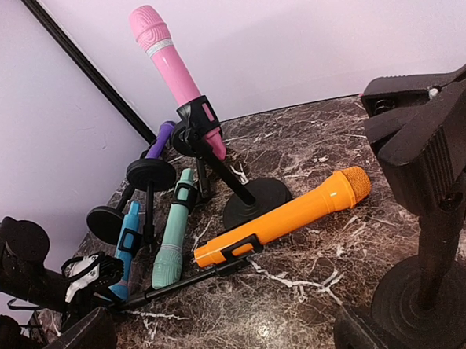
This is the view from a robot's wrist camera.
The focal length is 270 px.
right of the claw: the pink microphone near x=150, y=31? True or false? false
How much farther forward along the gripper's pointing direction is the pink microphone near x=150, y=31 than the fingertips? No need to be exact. About 28 centimetres, forward only.
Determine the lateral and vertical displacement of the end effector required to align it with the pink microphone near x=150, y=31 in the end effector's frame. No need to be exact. You'd move 9 centimetres left and 14 centimetres up.
